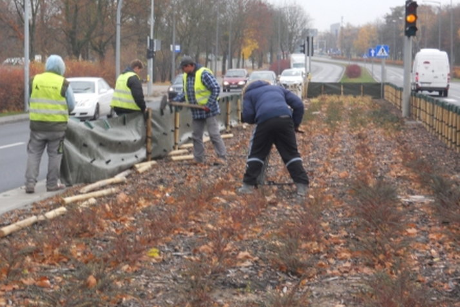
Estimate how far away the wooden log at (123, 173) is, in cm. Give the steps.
Edges: (114, 176), (131, 169)
Physical size ≈ 28.7 cm
Size in pixels = √((131 − 114)² + (176 − 169)²) = 18 px
Focal length ≈ 900 px
Depth = focal length × physical size ÷ size in pixels = 900 × 28.7 ÷ 18 = 1435.0 cm
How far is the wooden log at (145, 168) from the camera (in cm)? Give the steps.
Edges: (135, 169), (156, 163)
Physical size ≈ 34.8 cm
Size in pixels = √((156 − 135)² + (169 − 163)²) = 22 px
Depth = focal length × physical size ÷ size in pixels = 900 × 34.8 ÷ 22 = 1423.6 cm
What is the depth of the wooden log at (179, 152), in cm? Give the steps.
Edges: (168, 154), (188, 151)
Physical size ≈ 38.8 cm
Size in pixels = √((188 − 168)² + (154 − 151)²) = 20 px
Depth = focal length × physical size ÷ size in pixels = 900 × 38.8 ÷ 20 = 1746.0 cm
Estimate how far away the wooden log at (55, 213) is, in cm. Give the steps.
Edges: (45, 217), (66, 208)
Physical size ≈ 24.2 cm
Size in pixels = √((66 − 45)² + (217 − 208)²) = 23 px
Depth = focal length × physical size ÷ size in pixels = 900 × 24.2 ÷ 23 = 947.0 cm
